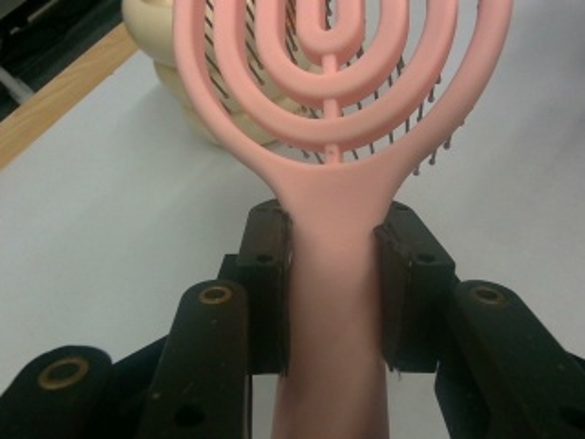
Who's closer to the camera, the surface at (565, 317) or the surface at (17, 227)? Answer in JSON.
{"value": "surface at (565, 317)"}
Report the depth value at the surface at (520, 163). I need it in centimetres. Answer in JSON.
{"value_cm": 21.6}
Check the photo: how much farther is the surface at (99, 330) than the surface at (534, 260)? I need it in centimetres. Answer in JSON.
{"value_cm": 3.5}
